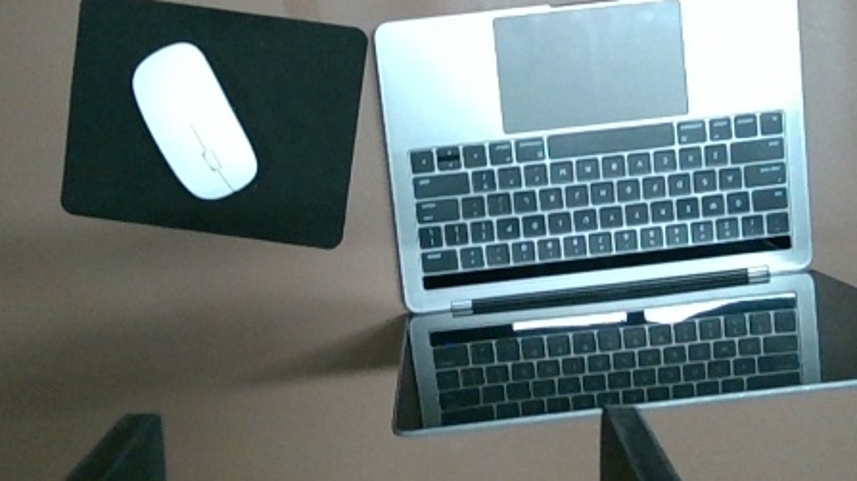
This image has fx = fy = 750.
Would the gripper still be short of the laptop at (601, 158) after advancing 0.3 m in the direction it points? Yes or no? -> yes
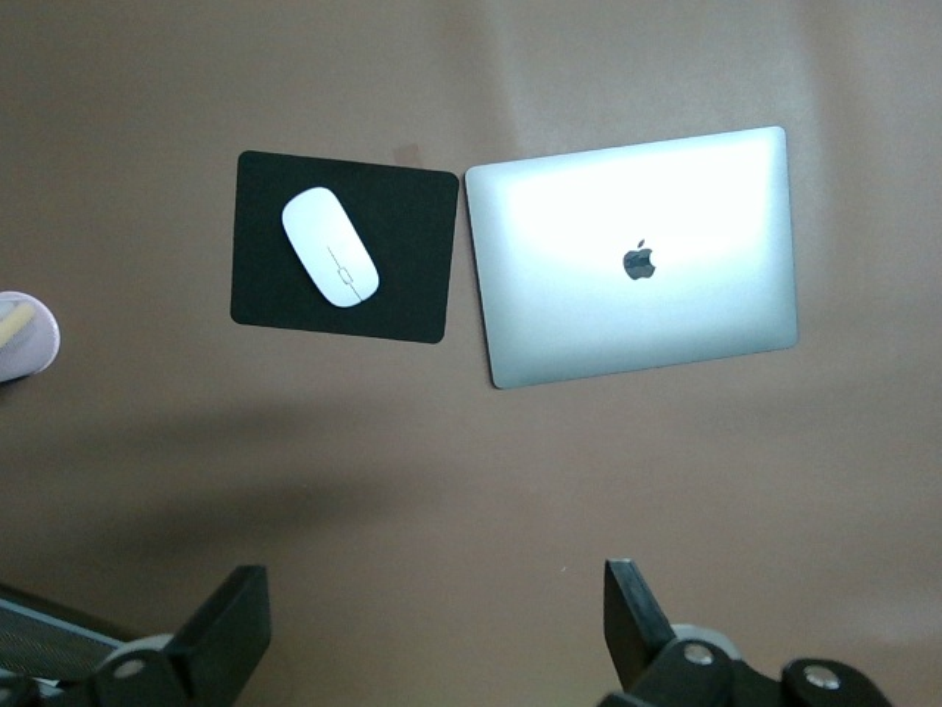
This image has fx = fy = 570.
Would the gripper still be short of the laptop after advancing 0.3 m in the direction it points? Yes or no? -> yes
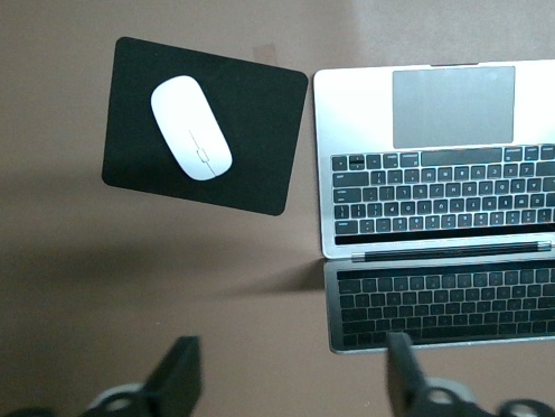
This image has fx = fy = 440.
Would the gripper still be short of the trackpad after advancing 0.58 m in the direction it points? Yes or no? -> no
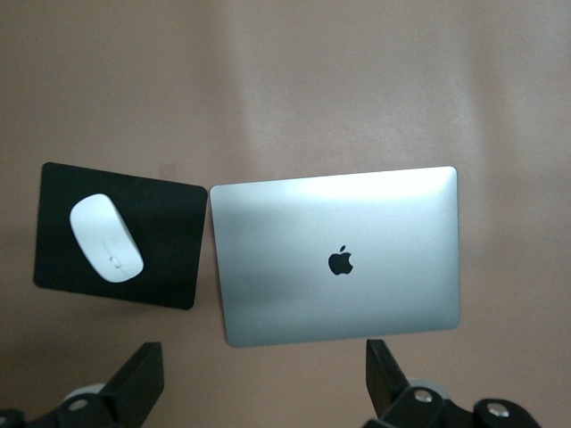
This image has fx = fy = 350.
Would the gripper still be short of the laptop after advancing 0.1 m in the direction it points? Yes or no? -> yes
